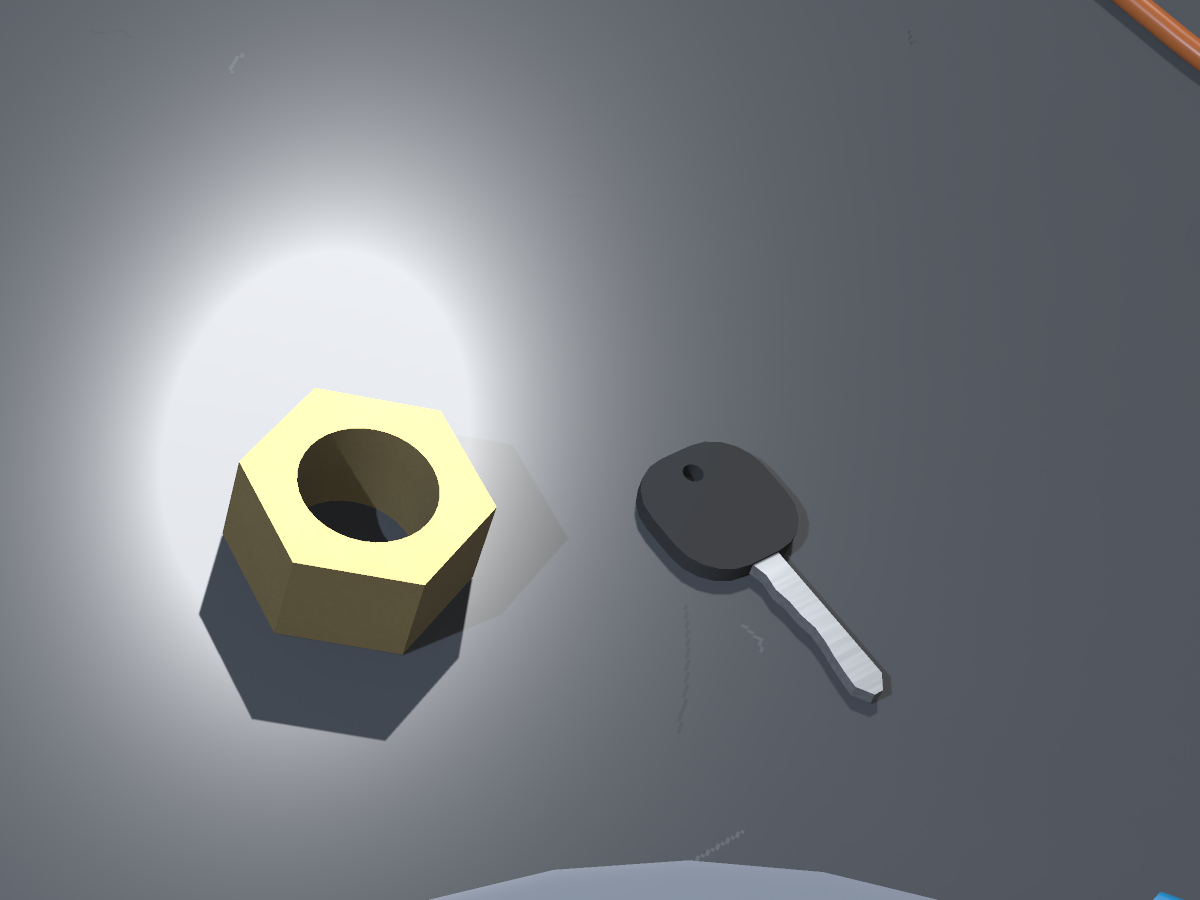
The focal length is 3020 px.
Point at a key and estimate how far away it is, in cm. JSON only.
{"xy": [744, 541], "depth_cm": 54.6}
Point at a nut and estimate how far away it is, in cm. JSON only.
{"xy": [375, 473], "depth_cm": 52.9}
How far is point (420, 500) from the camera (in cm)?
52.5
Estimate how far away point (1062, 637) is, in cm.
55.5
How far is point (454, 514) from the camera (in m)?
0.513
